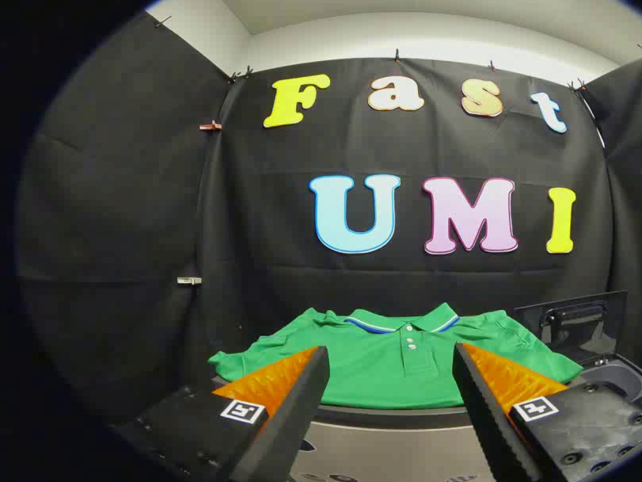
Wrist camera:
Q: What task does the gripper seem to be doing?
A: It seems to be getting ready to handle or fold a green polo shirt.
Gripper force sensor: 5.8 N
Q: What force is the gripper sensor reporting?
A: The gripper force sensor reads 5.8 N.
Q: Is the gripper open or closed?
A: Open
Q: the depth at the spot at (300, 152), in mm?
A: 922 millimetres
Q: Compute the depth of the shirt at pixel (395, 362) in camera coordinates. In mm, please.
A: 255 millimetres
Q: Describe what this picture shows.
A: A gripper with orange and black fingers is in front of a green collared shirt laid out on a surface, with colourful letters spelling "Fast UMI" on a black cloth backdrop behind it.
